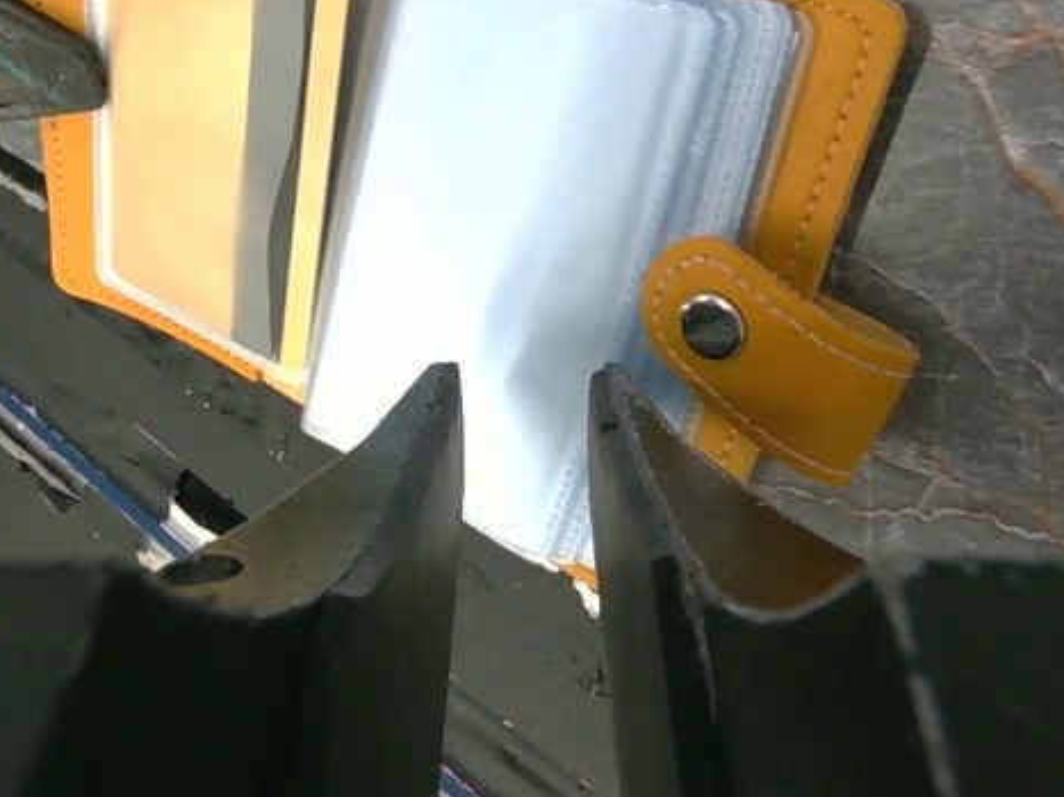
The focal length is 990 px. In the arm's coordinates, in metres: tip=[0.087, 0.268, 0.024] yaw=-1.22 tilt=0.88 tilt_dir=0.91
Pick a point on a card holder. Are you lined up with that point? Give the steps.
Card holder: pixel (791, 399)
Going straight down, the gripper lands at: (558, 368)
Offset right in the image ~ 0.041 m
Offset up in the image ~ 0.004 m
Image right, in the arm's axes = (cos(yaw), sin(yaw)) = (cos(-1.22), sin(-1.22)) = (0.344, -0.939)
Image up, in the arm's axes = (-sin(yaw), cos(yaw)) = (0.939, 0.344)
Move = offset right * image right + offset up * image up = 0.041 * (0.344, -0.939) + 0.004 * (0.939, 0.344) = (0.018, -0.037) m
Target = tip + move = (0.087, 0.268) + (0.018, -0.037) = (0.105, 0.231) m
Distance to move = sqrt(0.018**2 + (-0.037)**2) = 0.041 m
Lined up (within 0.02 m)? 0.041 >= 0.02, so no
